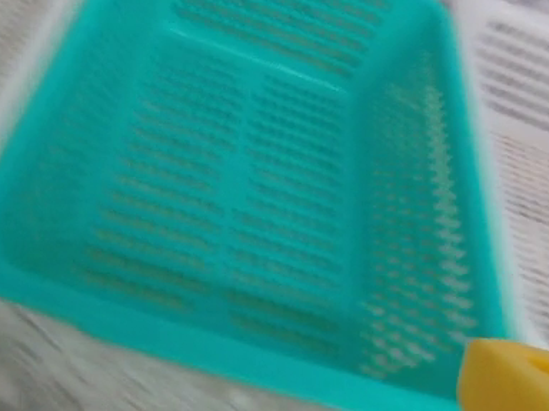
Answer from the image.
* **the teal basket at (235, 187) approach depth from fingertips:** 0.29 m
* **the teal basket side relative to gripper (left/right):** right
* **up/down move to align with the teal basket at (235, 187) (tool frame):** down by 0.12 m
